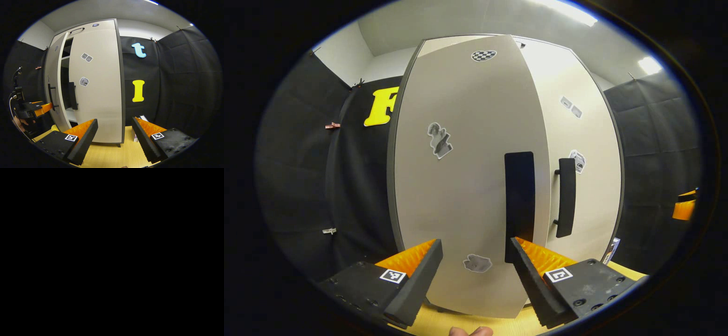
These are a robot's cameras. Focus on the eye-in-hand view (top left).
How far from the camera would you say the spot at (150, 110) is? Roughly 919 mm.
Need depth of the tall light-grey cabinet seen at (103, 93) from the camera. Roughly 324 mm.
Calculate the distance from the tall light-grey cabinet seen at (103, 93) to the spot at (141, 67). Roughly 749 mm.
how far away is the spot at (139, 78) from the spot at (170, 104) Roughly 573 mm.
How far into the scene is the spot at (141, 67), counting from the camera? Roughly 877 mm.
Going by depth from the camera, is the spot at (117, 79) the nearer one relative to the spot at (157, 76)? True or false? True.
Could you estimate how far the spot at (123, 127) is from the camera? Roughly 340 mm.
